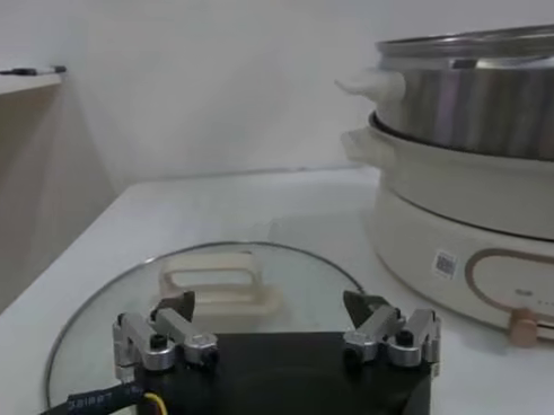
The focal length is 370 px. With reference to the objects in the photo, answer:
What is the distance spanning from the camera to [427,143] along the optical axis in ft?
0.962

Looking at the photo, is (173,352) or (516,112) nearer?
(173,352)

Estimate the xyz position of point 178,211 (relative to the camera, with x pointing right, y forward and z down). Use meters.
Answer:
(-0.153, 0.566, 0.006)

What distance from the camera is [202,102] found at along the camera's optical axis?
65.5cm

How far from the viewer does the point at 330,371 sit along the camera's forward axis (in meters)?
0.144

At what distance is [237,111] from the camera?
662mm

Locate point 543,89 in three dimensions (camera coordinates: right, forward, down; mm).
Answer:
(156, 229, -69)

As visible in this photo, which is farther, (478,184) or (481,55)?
(478,184)

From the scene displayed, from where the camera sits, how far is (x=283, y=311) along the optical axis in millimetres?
345

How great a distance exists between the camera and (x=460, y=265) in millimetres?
305

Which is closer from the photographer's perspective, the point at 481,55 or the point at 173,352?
the point at 173,352

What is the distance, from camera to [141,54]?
24.51 inches

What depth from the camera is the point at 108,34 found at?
609 millimetres

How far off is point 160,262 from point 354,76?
29.1 cm

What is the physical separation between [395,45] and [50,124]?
0.633 metres

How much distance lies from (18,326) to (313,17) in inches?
23.11

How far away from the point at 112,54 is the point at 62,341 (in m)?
0.498

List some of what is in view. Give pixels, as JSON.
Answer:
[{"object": "glass lid", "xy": [102, 310]}]
